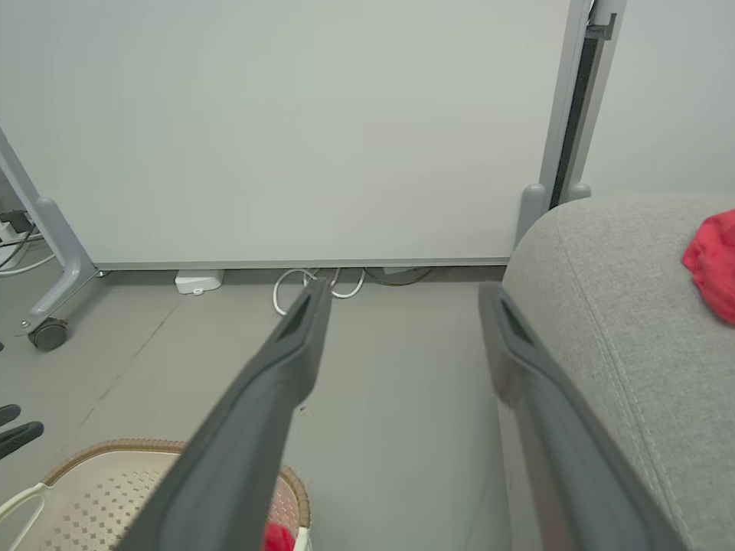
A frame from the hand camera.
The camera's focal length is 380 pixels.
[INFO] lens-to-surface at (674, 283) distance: 0.242 m
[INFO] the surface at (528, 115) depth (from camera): 0.568 m
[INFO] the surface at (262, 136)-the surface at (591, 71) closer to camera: the surface at (591, 71)
